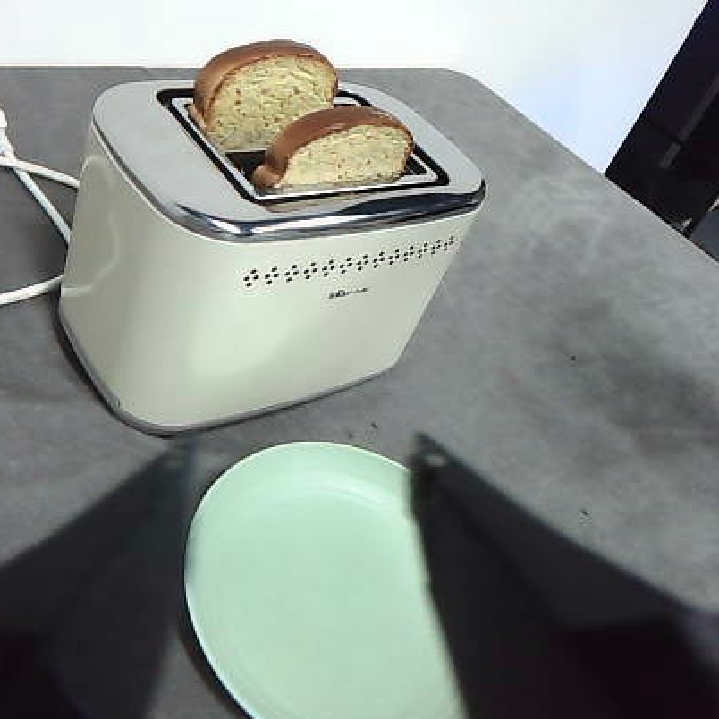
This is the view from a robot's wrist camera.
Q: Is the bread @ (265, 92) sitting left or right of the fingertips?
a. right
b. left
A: b
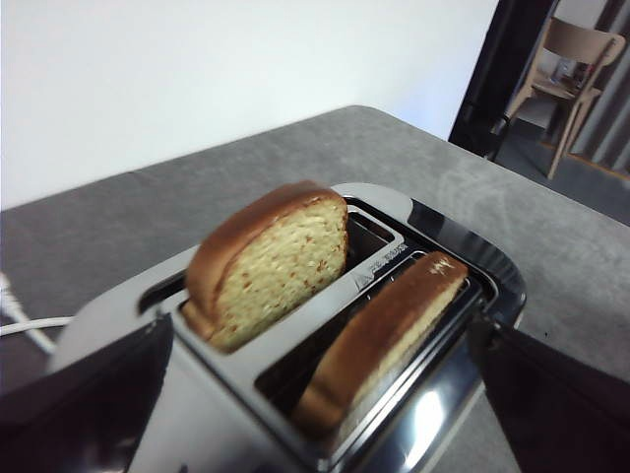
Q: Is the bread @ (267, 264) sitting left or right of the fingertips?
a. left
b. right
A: a
